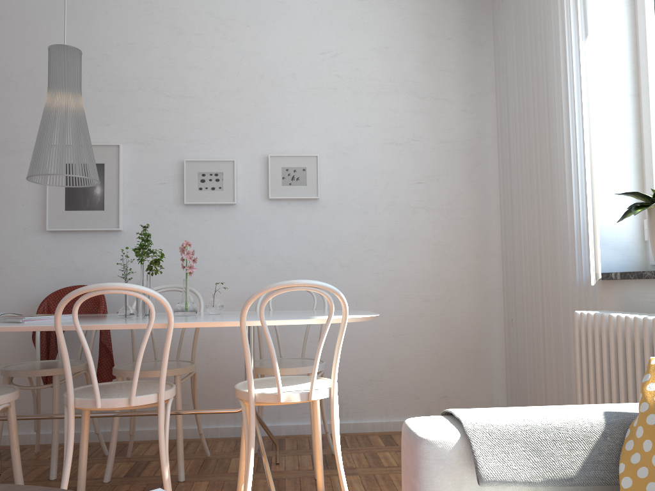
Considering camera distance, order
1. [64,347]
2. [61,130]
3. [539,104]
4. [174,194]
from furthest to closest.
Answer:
[174,194] → [539,104] → [61,130] → [64,347]

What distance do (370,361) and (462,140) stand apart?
1.52 meters

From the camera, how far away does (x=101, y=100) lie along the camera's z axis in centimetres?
348

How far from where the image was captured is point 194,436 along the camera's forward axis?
11.1 ft

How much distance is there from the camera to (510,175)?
10.7ft

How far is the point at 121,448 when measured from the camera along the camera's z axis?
3.21m

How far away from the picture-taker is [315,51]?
3.60 m

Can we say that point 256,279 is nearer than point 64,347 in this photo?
No

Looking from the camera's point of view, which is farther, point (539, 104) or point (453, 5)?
point (453, 5)

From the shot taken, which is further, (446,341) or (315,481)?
(446,341)

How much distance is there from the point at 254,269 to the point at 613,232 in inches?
78.1

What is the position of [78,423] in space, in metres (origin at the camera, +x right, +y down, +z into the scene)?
(-1.48, 1.00, 3.36)

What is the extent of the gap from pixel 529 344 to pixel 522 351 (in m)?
0.11

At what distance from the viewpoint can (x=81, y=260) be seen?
3.42 meters

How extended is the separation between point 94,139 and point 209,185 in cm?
76

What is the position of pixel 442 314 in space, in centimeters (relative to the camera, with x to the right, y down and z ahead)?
(72, 37, 356)

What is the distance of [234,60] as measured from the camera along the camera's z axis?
3.56m

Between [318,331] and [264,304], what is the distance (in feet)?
5.18

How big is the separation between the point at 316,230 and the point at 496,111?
131cm

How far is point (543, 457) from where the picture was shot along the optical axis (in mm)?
1123

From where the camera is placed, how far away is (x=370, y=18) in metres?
3.64

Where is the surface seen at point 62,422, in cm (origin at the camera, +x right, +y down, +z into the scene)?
(-157, 99, 336)

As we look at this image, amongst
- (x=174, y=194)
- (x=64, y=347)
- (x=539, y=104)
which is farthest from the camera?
(x=174, y=194)
